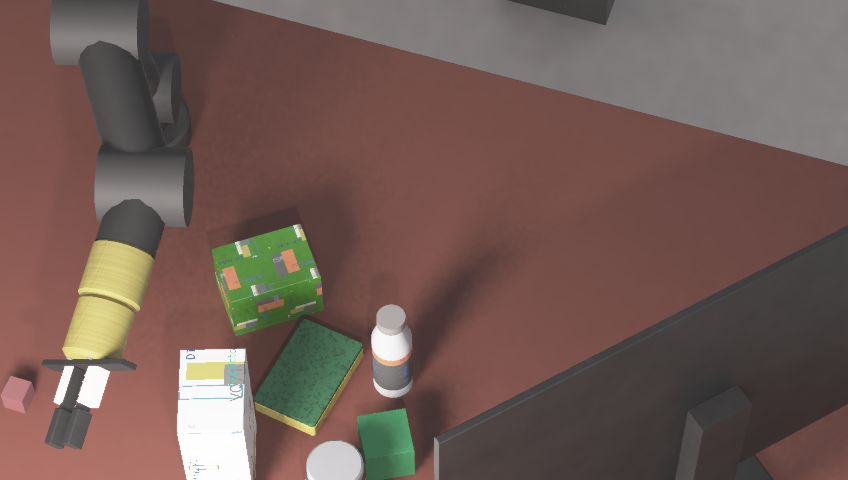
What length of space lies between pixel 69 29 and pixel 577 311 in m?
0.64

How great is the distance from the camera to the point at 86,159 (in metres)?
2.56

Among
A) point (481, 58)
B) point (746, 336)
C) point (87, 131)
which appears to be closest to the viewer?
point (746, 336)

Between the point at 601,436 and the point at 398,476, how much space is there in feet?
1.28

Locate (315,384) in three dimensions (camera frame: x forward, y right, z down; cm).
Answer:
(236.5, -11.6, 15.4)

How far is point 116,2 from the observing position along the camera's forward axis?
7.296ft

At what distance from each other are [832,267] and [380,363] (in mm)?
549

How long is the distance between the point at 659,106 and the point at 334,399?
130.3 cm

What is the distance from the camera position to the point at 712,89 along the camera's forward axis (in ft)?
11.62

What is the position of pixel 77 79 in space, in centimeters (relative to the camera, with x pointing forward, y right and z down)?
(262.8, -41.1, -19.0)

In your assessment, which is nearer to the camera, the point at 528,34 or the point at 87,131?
the point at 87,131

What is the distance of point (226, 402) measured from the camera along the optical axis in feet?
7.21

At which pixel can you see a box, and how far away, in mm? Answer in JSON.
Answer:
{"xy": [268, 279], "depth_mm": 2386}

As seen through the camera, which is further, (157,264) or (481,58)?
(481,58)

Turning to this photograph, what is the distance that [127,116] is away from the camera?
86.69 inches

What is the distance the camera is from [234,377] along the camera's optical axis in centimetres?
221.5

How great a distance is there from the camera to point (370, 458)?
2286 millimetres

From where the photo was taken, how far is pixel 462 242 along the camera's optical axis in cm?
249.5

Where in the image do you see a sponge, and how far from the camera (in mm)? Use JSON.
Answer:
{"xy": [308, 377], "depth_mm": 2370}
